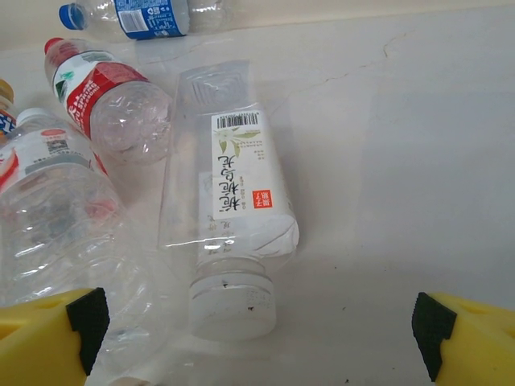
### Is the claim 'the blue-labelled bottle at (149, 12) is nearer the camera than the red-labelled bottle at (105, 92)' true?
No

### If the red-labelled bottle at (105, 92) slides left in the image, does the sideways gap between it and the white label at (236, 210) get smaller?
No

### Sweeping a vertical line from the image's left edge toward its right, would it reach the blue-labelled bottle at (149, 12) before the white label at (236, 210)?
Yes

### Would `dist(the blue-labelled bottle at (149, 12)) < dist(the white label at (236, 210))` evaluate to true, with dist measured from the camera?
No

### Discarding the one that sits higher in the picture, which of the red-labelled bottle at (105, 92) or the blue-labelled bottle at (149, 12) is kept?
The red-labelled bottle

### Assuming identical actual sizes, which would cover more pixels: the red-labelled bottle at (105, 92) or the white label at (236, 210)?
The white label

